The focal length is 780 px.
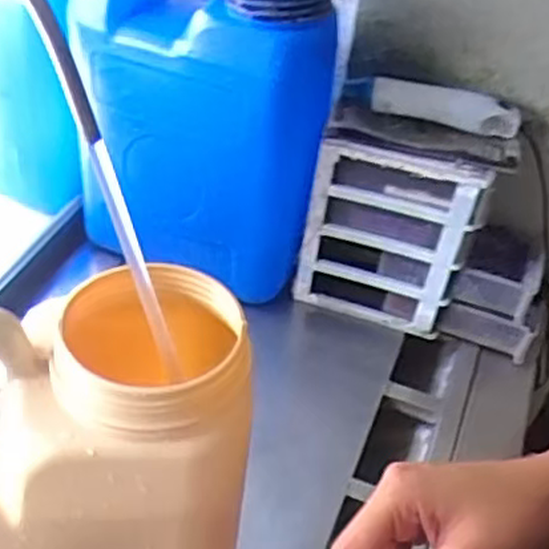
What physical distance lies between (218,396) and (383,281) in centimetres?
65.3

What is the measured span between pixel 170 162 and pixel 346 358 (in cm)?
35.7

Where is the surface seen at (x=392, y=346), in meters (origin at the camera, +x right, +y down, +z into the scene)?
(0.163, 0.103, 1.090)

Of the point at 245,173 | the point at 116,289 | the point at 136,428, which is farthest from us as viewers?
the point at 245,173

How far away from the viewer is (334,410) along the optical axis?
1.017 m

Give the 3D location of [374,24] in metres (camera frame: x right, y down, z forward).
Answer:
(0.119, -0.299, 0.992)

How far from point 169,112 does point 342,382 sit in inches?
16.40

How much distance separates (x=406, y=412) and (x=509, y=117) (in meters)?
0.384

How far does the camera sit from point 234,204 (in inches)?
41.05

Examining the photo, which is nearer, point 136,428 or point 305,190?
point 136,428

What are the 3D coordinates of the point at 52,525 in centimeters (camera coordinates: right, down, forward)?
(-13.0, 14.8, 43.5)

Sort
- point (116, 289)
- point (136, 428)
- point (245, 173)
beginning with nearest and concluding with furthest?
point (136, 428) < point (116, 289) < point (245, 173)

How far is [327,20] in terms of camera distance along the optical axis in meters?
0.898

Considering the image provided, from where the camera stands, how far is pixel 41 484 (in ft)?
1.385

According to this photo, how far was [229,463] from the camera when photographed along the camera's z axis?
45.4 centimetres

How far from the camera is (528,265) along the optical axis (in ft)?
3.469

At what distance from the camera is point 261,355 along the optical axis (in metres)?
1.049

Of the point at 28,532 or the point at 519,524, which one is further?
the point at 28,532

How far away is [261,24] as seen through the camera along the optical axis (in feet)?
2.858

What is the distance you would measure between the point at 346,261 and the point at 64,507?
68.7 centimetres

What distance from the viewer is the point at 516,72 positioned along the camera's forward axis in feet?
3.268

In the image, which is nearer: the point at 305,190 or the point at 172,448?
the point at 172,448

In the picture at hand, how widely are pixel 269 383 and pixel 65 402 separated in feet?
1.880
